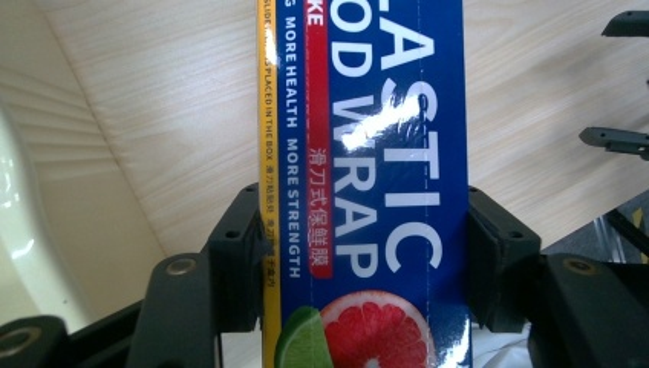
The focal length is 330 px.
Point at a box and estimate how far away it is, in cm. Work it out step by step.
Location: (363, 186)
Edges: (260, 185), (465, 181)
Apparent size = sqrt((465 - 260)^2 + (185 - 181)^2) = 205 px
Physical size: about 5.3 cm
Depth = focal length * physical size / apparent size = 330 * 5.3 / 205 = 8.5 cm
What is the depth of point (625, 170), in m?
0.386
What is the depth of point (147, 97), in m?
0.251
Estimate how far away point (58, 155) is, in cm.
16.5
